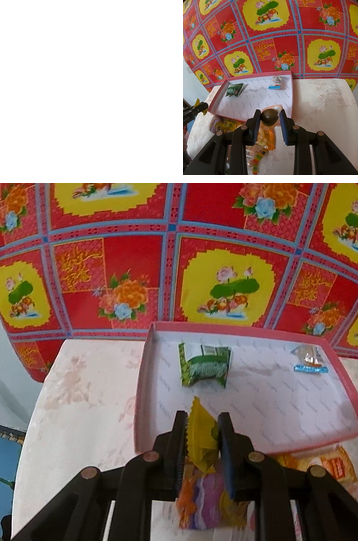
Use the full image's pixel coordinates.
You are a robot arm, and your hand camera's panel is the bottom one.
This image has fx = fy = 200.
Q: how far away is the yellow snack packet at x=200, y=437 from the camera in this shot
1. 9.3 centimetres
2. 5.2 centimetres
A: 1
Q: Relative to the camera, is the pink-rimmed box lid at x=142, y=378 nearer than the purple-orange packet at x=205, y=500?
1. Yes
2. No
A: 2
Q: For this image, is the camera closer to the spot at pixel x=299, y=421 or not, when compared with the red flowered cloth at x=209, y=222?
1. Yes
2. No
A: 2
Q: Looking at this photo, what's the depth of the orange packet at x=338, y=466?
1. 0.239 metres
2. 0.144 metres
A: 2
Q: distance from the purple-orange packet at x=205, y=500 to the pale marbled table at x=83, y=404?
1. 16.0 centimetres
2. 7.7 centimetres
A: 1
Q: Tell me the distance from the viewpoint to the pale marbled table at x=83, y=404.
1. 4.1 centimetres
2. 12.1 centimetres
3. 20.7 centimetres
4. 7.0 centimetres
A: 3
